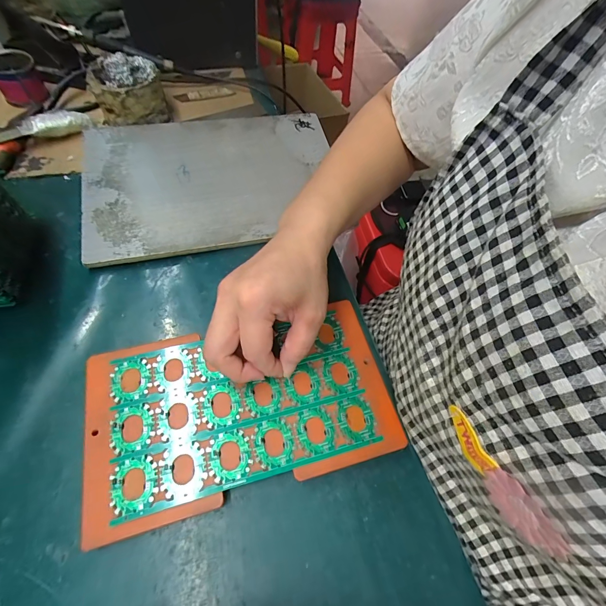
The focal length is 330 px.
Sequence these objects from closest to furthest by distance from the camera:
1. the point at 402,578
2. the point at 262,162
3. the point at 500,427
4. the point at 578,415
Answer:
the point at 578,415 < the point at 500,427 < the point at 402,578 < the point at 262,162

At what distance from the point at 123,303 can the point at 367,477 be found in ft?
0.903

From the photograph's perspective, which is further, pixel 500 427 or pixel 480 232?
pixel 480 232

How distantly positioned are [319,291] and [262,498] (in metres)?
0.164

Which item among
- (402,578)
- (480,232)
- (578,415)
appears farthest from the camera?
(402,578)

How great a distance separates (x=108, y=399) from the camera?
26.2cm

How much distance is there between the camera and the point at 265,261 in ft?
0.787

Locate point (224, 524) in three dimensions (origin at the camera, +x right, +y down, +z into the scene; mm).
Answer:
(-57, 162, 239)

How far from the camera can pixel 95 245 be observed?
33.6 cm

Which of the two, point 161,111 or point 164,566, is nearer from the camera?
point 164,566

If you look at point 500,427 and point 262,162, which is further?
point 262,162

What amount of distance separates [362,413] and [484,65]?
0.256m

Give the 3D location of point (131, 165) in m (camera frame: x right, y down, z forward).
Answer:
(-0.201, -0.161, 0.383)

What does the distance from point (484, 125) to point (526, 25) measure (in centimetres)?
6.0

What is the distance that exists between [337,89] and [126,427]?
2.104 metres

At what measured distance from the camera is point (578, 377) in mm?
118

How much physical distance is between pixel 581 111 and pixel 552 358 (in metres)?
0.111

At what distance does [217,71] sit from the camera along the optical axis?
524 mm

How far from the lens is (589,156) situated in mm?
144

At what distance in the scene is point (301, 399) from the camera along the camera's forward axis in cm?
27.1

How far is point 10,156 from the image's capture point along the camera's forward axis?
39.1cm

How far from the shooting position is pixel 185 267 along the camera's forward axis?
1.141 ft

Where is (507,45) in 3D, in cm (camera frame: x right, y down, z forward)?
(11.9, -15.0, 19.0)
